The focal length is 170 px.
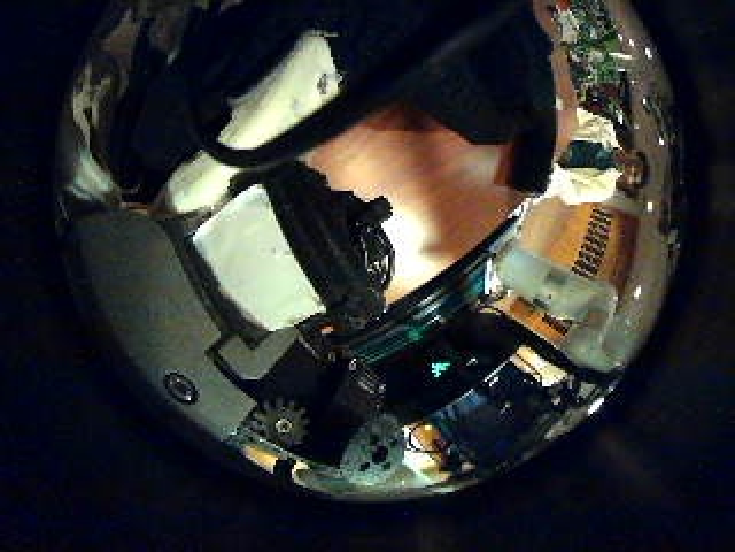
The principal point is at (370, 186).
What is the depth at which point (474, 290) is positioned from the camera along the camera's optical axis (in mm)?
317

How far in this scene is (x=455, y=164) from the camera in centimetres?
14.2

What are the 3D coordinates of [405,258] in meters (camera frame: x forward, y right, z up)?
(0.145, 0.031, -0.064)

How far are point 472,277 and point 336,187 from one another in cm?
34.6

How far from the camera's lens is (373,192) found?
120 millimetres

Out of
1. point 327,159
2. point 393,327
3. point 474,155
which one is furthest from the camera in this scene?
point 393,327

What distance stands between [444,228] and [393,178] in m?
0.08

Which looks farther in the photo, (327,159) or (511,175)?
(511,175)

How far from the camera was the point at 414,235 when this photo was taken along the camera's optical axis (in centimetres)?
14.2

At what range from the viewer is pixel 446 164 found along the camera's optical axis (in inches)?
5.44

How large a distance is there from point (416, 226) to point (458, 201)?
4.9 cm

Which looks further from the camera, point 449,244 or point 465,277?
point 465,277

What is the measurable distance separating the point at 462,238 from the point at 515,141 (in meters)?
0.14

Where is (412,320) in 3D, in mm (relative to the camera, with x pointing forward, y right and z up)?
(262, 77, -246)

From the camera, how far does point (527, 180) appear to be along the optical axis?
0.18 meters

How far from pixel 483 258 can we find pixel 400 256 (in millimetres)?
260

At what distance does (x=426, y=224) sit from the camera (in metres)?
0.14

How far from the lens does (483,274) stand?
1.017 ft

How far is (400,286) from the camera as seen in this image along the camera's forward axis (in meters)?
0.15

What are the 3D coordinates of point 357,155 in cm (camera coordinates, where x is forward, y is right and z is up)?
(11.0, -0.8, 2.0)

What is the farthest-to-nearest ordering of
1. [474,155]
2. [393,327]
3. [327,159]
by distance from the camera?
[393,327] → [474,155] → [327,159]

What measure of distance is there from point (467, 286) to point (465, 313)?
0.12 meters

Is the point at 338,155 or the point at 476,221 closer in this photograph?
the point at 338,155
